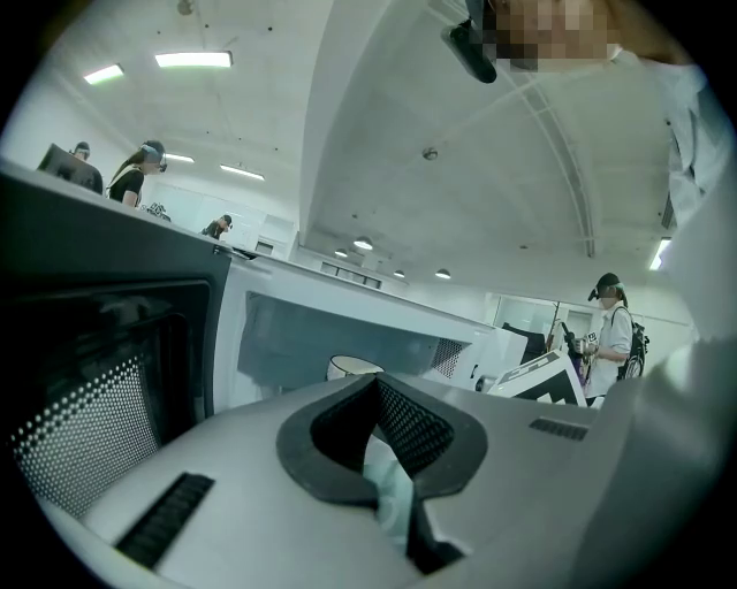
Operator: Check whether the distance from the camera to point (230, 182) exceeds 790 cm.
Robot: no
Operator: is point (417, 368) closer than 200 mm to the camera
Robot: no
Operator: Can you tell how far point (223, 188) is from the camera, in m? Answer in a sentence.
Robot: Looking through the camera, point (223, 188) is about 3.24 m away.
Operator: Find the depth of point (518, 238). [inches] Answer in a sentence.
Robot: Seen from the camera, point (518, 238) lies at a depth of 121 in.
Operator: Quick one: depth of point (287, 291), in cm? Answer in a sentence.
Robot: The camera is separated from point (287, 291) by 14 cm.
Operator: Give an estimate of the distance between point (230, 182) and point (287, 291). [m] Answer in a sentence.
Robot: As the crow flies, point (230, 182) to point (287, 291) is 5.49 m.
